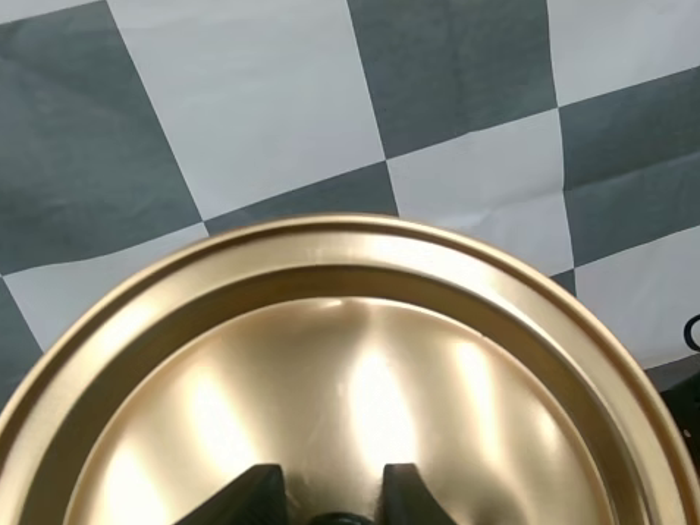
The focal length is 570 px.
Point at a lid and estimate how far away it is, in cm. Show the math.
Position in the image: (332, 349)
Endpoints: (9, 403), (693, 471)
Size in the image = sqrt((693 - 9)**2 + (471 - 403)**2) = 687 px
Real size ~ 16.1 cm
Depth = focal length * real size / size in the image = 570 * 16.1 / 687 = 13.4 cm
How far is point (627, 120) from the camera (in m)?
0.505
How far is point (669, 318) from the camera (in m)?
0.618
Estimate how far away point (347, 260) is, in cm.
14.5
